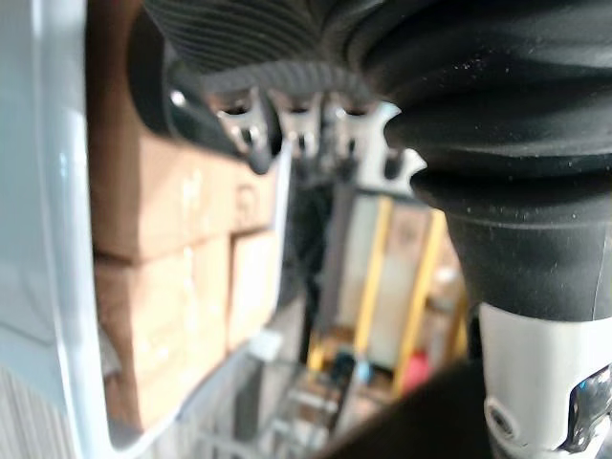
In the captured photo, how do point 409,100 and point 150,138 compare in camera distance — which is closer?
point 409,100

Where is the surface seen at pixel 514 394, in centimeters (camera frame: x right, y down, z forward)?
(6.6, 5.1, 9.5)

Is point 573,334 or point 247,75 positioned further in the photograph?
point 247,75

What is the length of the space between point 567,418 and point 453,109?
98 mm

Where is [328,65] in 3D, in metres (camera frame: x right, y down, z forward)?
(0.004, -0.053, 0.089)

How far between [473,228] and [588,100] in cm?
3.2

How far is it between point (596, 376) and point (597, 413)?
0.02 metres

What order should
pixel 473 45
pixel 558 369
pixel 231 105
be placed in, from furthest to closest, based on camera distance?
1. pixel 231 105
2. pixel 558 369
3. pixel 473 45

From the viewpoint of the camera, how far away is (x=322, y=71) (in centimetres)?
9.4

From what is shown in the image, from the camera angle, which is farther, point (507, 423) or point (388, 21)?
point (507, 423)

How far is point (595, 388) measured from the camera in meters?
0.08

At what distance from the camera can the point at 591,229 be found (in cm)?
5.9

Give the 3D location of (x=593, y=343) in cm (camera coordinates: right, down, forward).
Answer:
(6.6, 2.5, 6.8)

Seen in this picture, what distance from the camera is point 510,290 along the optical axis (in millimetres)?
73

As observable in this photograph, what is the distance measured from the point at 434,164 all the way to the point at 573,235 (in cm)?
3.2

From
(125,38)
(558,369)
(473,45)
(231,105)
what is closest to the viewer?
(473,45)

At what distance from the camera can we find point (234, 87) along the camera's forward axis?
10.2cm

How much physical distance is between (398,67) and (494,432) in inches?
5.28

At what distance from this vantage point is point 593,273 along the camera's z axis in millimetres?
61

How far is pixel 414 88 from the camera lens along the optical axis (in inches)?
2.50

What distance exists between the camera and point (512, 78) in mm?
52

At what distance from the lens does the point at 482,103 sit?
0.05m
